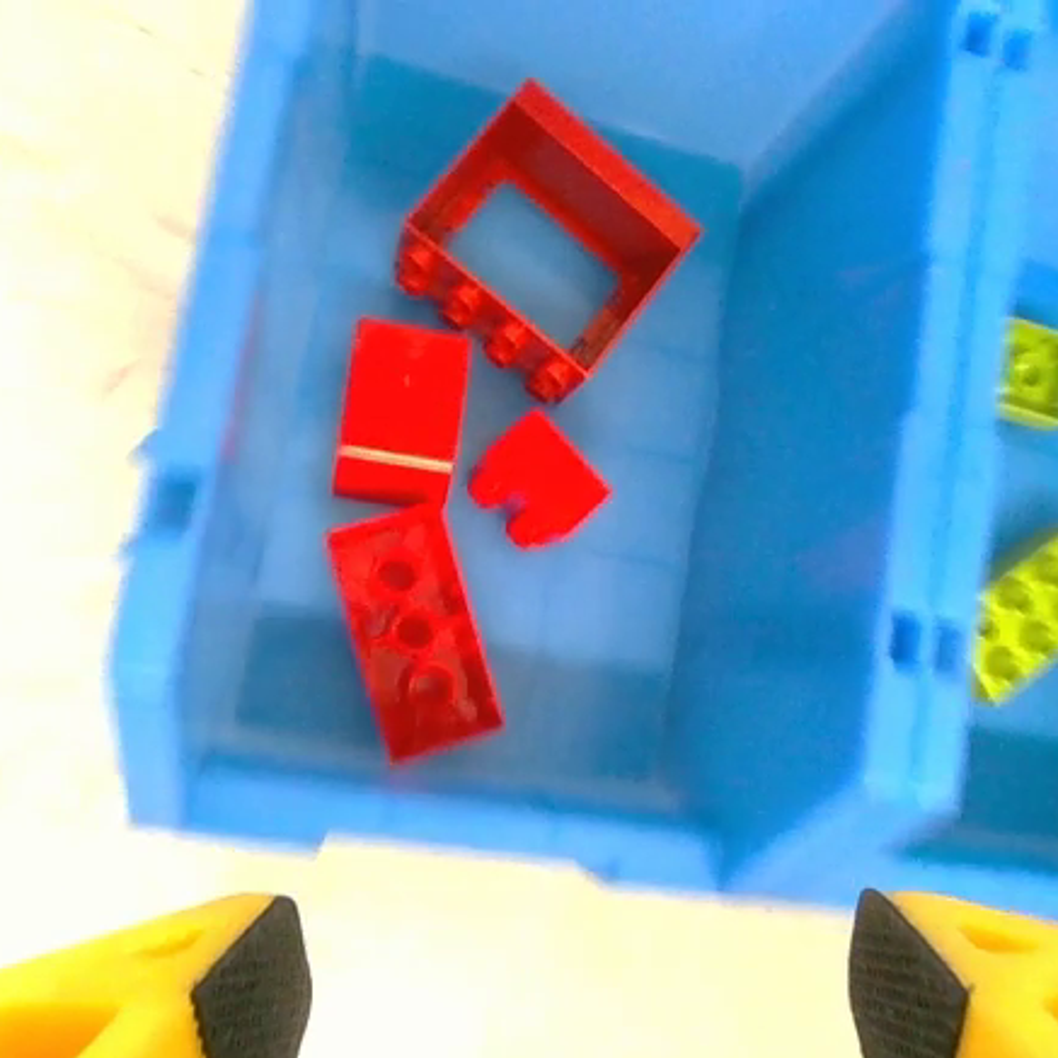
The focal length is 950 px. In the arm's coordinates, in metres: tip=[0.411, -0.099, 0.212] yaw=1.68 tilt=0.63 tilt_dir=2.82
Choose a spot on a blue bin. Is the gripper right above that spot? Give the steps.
Blue bin: at (732, 664)
Where the gripper would land: (408, 798)
Offset right in the picture: about 0.087 m
Offset up in the picture: about 0.031 m
Picture right, in the arm's axes = (cos(yaw), sin(yaw)) = (cos(1.68), sin(1.68)) = (-0.109, 0.994)
Picture up, in the arm's axes = (-sin(yaw), cos(yaw)) = (-0.994, -0.109)
Move = offset right * picture right + offset up * picture up = 0.087 * (-0.109, 0.994) + 0.031 * (-0.994, -0.109) = (-0.040, 0.083) m
Target = tip + move = (0.411, -0.099) + (-0.040, 0.083) = (0.371, -0.016) m
Length of the move = sqrt((-0.040)^2 + 0.083^2) = 0.092 m
Lined up (within 0.02 m)? 0.092 >= 0.02, so no
